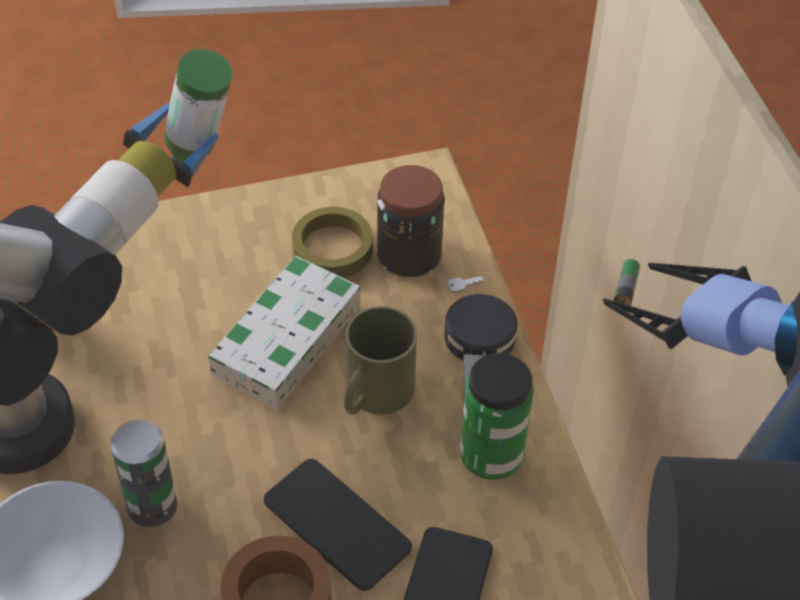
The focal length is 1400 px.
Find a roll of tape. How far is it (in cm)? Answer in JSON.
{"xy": [337, 220], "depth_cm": 175.4}
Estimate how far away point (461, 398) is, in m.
1.599
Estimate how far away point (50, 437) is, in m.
1.515
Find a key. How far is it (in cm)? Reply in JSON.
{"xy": [461, 283], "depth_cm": 170.3}
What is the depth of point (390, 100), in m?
2.960
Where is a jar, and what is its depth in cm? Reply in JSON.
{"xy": [410, 220], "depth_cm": 162.8}
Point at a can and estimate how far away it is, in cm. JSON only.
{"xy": [480, 326], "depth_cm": 162.1}
